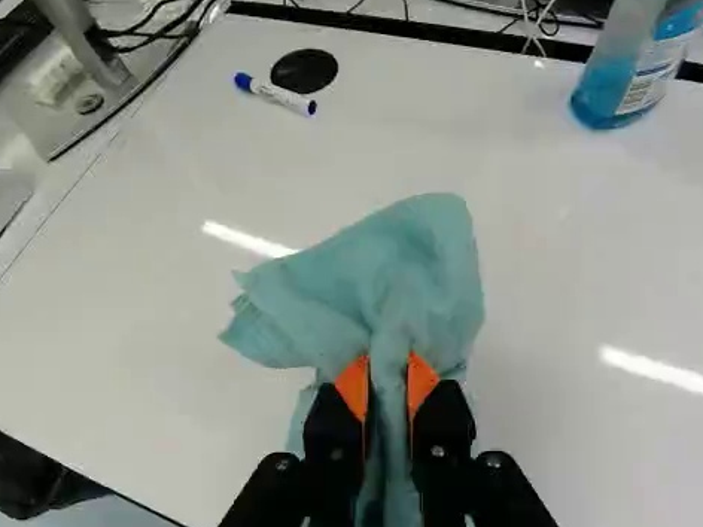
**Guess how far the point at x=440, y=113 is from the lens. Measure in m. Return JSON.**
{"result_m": 0.436}

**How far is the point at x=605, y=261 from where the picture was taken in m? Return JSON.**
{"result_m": 0.310}

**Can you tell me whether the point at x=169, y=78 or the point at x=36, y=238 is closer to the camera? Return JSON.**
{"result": "point at x=36, y=238"}

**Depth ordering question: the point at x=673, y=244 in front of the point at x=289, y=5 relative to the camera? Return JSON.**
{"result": true}

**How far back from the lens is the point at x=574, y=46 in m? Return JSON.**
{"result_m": 0.456}

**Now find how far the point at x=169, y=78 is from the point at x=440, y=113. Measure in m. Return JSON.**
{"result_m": 0.377}

